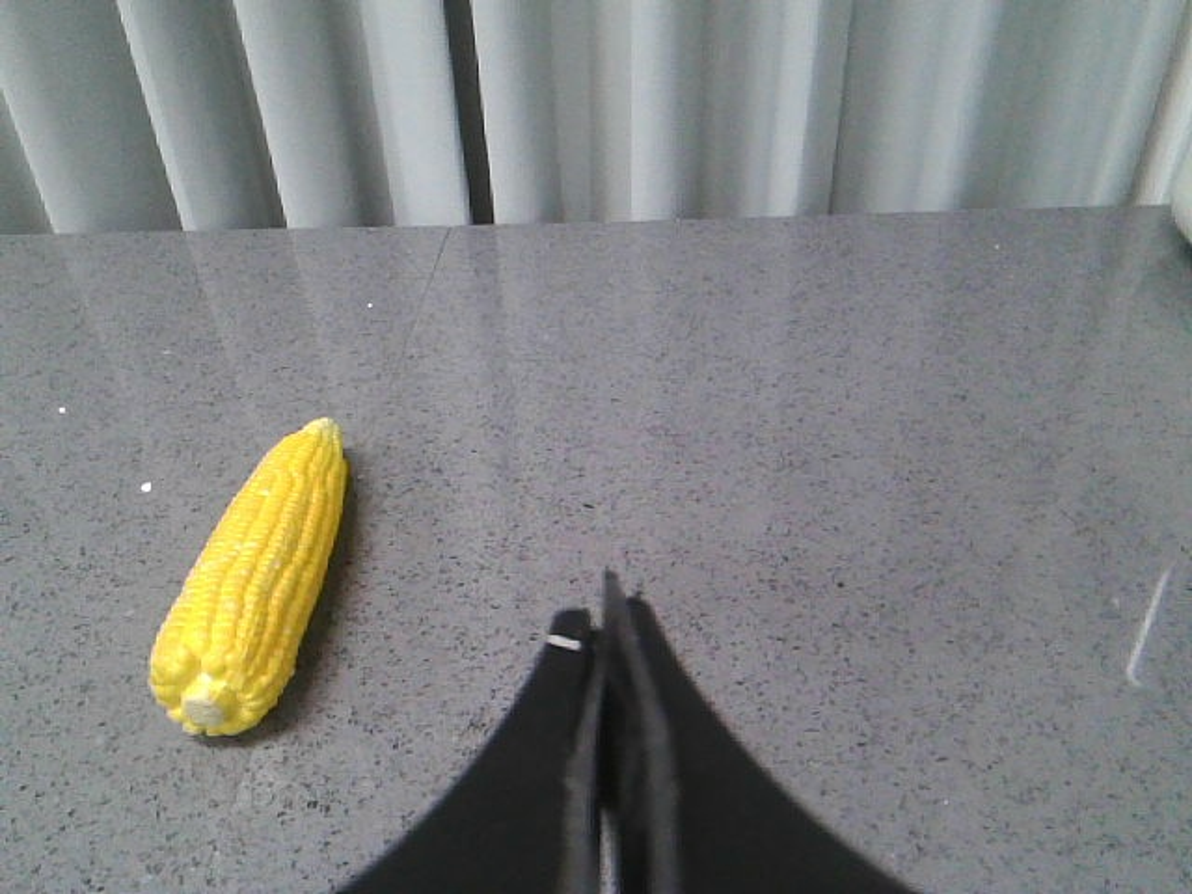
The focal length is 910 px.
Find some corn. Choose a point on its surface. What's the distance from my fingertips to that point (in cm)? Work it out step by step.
Where the fingertips would meet: pixel (614, 677), depth ≈ 11.7 cm
Corn: pixel (226, 650), depth ≈ 33.1 cm
Forward = object depth - fingertip depth = 33.1 - 11.7 = 21.4 cm
Right of the fingertips ≈ -13.4 cm
Down from the fingertips ≈ 4.9 cm
Total distance = √(forward² + right² + down²) = √(21.4² + (-13.4)² + 4.9²) = 25.7 cm
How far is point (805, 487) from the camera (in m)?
0.463
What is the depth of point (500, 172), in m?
0.739
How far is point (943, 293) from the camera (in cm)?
62.6
